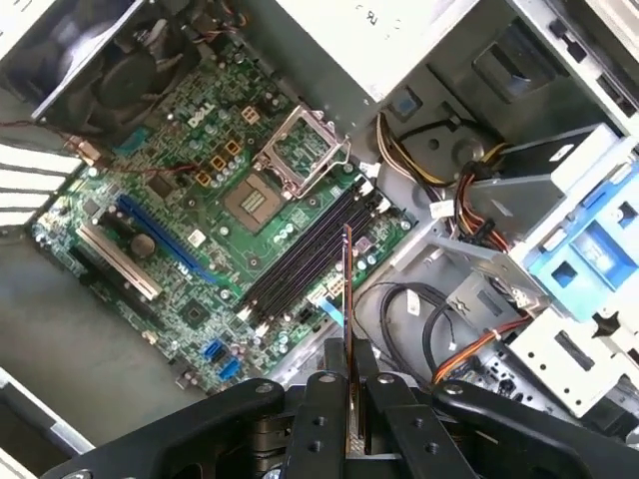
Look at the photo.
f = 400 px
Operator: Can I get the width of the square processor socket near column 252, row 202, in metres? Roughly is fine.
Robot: 0.04
